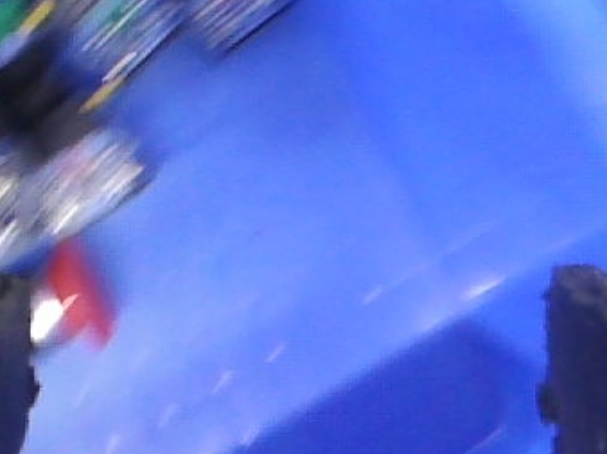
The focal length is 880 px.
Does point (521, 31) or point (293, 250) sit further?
point (293, 250)

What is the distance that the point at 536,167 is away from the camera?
0.214 metres

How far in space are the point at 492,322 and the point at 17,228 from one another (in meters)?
0.164

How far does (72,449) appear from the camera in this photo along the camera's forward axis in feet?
1.013

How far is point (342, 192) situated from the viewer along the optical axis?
31.6cm

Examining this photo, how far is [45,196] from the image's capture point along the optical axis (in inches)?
10.78

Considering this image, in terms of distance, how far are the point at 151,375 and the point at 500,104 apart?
0.526ft

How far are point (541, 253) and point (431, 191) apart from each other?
0.056 meters

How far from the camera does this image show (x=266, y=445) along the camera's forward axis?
311 mm

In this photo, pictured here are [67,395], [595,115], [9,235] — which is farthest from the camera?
[67,395]

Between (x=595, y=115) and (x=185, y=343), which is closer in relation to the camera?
(x=595, y=115)

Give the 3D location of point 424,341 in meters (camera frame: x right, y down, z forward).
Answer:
(0.042, 0.040, 0.317)

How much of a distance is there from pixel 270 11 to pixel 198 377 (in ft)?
0.418

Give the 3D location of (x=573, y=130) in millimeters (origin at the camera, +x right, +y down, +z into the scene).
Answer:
(56, -20, 186)

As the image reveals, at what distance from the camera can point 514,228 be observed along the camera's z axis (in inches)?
9.94

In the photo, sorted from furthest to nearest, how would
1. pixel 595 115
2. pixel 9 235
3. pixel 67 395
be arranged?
1. pixel 67 395
2. pixel 9 235
3. pixel 595 115

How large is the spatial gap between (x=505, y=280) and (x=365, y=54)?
0.086 metres

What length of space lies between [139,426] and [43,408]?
0.033m

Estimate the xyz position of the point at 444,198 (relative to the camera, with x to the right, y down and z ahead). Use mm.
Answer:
(46, -9, 289)

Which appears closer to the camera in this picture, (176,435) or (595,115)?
(595,115)

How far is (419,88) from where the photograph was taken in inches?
9.96

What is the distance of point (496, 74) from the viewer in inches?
7.99

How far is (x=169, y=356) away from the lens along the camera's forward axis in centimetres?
30.9
